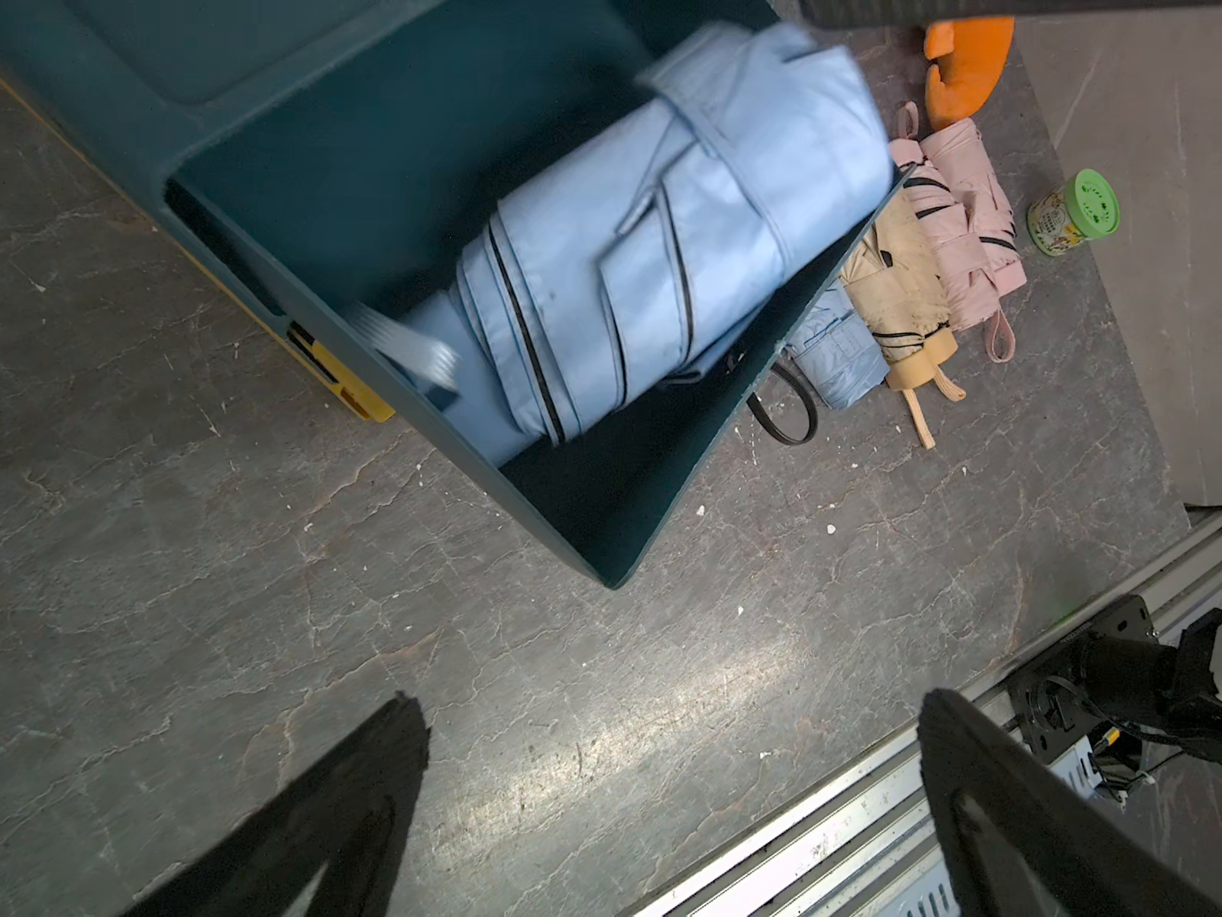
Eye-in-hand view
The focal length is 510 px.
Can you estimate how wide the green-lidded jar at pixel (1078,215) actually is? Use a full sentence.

The width of the green-lidded jar at pixel (1078,215) is 2.3 in.

